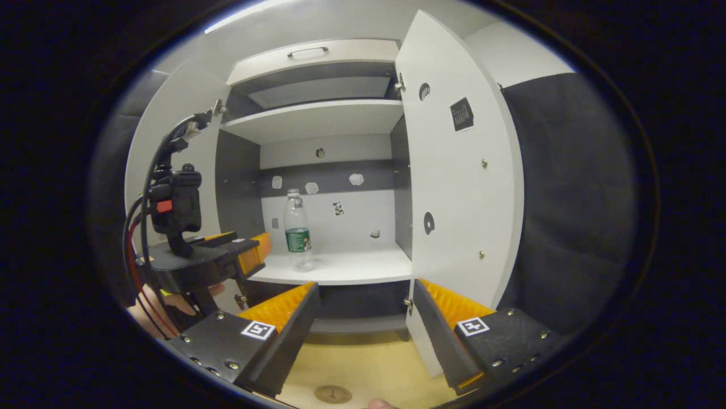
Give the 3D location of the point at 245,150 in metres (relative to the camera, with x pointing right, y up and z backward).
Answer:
(-0.386, 0.216, -0.473)

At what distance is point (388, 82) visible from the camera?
0.460 metres

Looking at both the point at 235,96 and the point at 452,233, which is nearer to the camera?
the point at 452,233

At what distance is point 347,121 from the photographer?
0.481 metres

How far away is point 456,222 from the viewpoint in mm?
209

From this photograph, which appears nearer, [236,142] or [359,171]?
[236,142]

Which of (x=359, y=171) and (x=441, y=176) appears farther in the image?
(x=359, y=171)

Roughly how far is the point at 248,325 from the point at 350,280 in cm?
33.0

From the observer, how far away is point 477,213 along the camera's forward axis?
164mm

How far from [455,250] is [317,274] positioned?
1.041ft

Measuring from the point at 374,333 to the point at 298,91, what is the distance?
89.4 cm

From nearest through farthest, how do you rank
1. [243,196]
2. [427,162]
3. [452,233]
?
[452,233]
[427,162]
[243,196]

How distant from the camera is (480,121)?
0.432ft

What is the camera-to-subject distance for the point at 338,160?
2.022 feet

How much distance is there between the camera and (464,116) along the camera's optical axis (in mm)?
155

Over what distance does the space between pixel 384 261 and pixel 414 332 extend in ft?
0.819

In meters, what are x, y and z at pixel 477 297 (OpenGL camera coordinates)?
(0.126, -0.111, -0.149)

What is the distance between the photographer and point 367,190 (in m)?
0.637

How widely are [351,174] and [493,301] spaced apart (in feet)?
1.922

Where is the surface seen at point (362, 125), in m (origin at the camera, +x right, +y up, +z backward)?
(-0.004, 0.302, -0.524)

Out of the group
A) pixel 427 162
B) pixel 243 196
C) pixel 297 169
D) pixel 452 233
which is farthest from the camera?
pixel 297 169

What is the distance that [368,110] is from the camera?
408 mm

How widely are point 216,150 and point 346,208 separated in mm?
473
